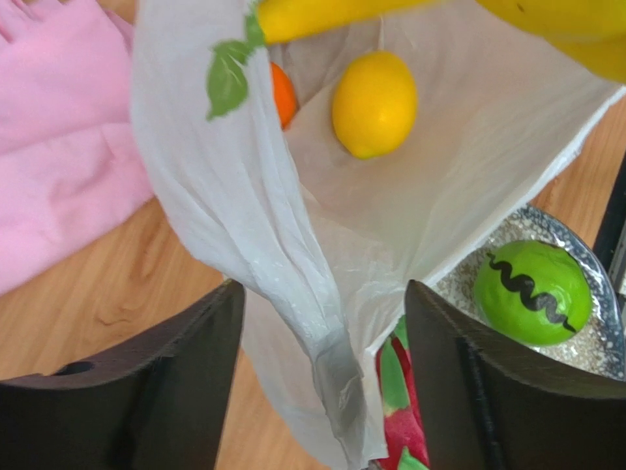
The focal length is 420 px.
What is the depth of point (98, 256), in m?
0.33
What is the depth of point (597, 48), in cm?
12.4
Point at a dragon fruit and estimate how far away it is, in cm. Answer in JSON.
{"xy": [403, 422], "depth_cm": 26.3}
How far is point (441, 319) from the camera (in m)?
0.10
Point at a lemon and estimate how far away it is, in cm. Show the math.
Location: (374, 100)
Edges: (364, 55), (384, 154)
Size in pixels = sqrt((384 - 364)^2 + (154 - 55)^2) = 101 px
True size ≈ 8.0 cm
Depth = focal length * true size / size in pixels = 420 * 8.0 / 101 = 33.3 cm
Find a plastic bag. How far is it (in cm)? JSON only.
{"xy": [293, 243], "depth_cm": 12.7}
